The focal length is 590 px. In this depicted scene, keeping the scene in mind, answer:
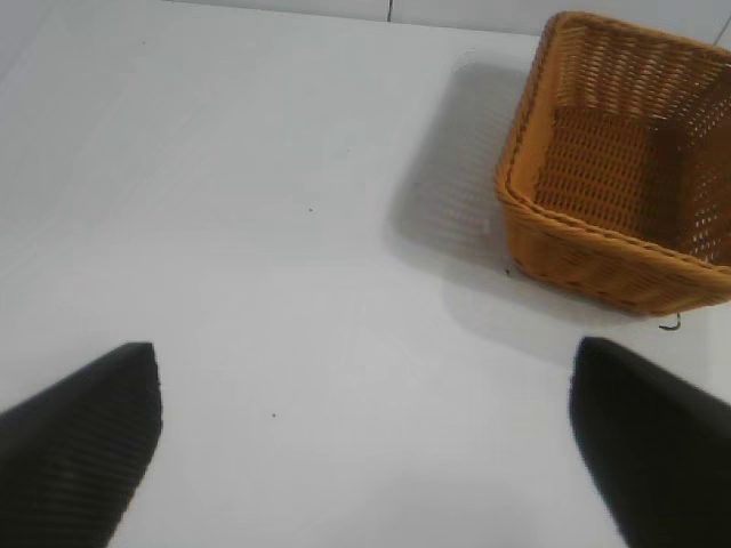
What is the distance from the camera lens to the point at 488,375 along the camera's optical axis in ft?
1.329

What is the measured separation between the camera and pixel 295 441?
1.193 feet

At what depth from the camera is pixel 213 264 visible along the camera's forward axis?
44.5 cm

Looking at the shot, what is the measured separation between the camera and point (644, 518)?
98 mm

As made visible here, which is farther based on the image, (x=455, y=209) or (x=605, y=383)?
(x=455, y=209)

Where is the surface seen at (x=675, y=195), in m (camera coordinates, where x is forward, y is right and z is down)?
(0.519, 0.265, -0.055)

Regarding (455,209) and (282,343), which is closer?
(282,343)

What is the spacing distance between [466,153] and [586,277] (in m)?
0.188

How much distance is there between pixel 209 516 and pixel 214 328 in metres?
0.125

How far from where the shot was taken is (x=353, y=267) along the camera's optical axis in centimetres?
45.6

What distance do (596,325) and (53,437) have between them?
0.413 meters

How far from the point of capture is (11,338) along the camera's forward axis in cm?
39.1

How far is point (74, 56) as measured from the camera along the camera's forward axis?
0.595 m

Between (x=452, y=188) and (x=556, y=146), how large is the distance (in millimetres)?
109

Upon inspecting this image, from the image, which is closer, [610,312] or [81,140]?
[610,312]

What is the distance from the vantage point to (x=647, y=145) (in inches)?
21.99

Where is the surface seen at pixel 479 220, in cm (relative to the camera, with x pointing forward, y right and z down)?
(49.9, 9.0, -3.2)

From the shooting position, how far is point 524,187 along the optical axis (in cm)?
46.7

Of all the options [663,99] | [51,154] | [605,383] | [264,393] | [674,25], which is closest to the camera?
[605,383]

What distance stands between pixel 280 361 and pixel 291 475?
0.077 m

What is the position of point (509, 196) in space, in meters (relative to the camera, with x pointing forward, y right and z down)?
(0.389, 0.091, -0.041)

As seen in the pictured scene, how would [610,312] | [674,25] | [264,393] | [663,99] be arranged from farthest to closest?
[674,25] → [663,99] → [610,312] → [264,393]

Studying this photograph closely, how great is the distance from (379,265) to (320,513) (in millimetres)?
188
